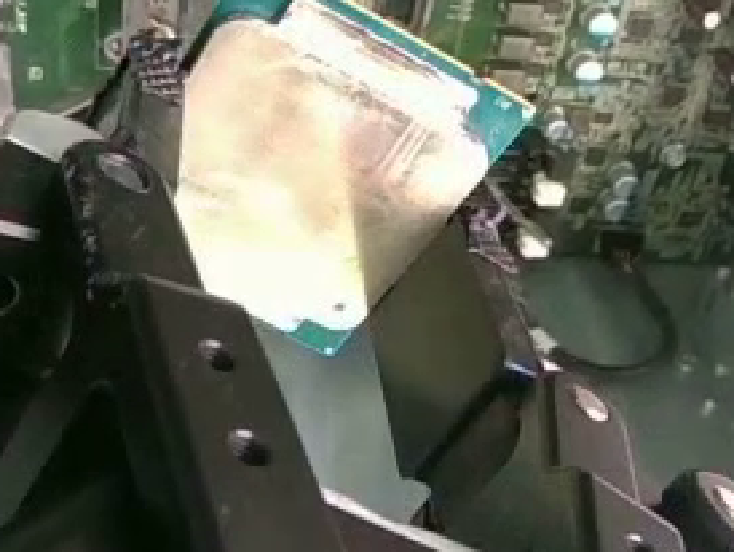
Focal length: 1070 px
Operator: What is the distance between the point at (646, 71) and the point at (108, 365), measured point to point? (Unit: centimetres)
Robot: 27.3 centimetres
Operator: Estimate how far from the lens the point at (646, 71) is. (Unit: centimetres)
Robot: 33.0 centimetres
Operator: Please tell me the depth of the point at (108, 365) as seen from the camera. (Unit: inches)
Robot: 3.4 inches
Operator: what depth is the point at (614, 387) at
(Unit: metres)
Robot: 0.323 metres
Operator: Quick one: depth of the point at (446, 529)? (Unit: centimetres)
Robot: 11.5 centimetres
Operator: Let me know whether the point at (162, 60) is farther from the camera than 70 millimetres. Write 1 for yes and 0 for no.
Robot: 1
